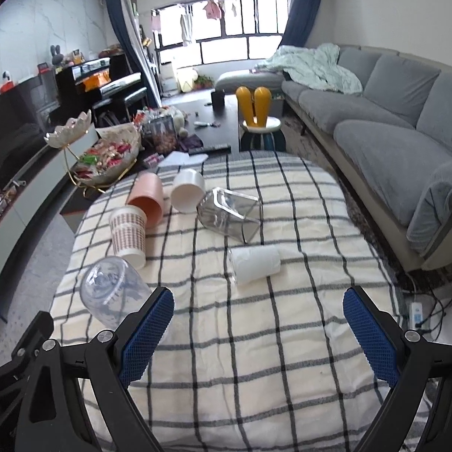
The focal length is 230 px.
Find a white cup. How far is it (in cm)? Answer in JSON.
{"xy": [188, 190], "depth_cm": 38.6}
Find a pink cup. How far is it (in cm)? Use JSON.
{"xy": [145, 196], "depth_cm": 35.6}
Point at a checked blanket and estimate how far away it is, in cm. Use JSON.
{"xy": [262, 364], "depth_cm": 23.0}
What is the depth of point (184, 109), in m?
1.30
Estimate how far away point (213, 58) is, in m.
3.55
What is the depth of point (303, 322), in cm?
26.7
